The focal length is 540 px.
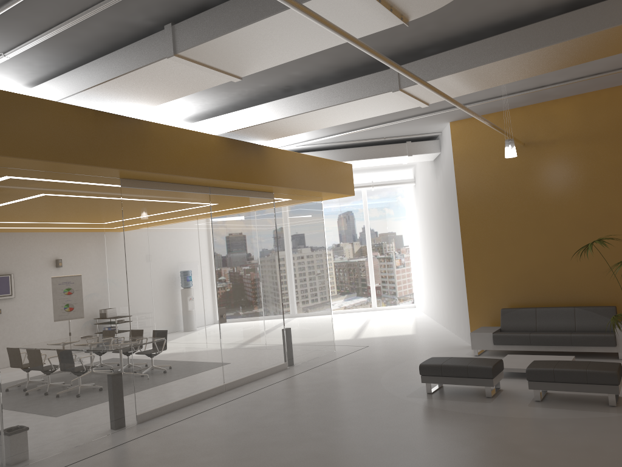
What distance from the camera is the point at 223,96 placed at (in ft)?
26.3

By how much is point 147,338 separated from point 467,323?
21.2 ft

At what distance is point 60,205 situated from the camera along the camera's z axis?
6.51m

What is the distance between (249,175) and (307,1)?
4545mm

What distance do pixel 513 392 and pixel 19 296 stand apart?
20.3 feet

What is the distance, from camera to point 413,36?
21.0 ft

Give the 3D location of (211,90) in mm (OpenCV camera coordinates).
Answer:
(-1426, -2045, 7733)

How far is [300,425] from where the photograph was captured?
6.47 meters

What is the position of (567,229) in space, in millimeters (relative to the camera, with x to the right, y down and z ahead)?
(4631, -71, 9744)

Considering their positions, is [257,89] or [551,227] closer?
[257,89]

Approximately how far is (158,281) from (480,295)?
20.5 feet

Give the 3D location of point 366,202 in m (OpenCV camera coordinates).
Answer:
(1.96, -1.08, 18.96)

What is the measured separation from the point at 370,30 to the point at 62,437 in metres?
5.63

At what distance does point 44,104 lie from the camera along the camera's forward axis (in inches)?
234

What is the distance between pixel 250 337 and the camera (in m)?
9.22

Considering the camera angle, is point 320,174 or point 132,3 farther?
point 320,174

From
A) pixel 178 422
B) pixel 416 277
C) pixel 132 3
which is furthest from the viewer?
pixel 416 277

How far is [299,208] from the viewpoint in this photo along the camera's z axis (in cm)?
1082

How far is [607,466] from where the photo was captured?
4.59m

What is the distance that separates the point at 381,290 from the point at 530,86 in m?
10.9

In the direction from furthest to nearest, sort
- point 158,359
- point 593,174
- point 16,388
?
point 593,174
point 158,359
point 16,388

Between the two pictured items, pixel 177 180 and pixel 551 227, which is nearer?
pixel 177 180

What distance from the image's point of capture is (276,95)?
8.21 m
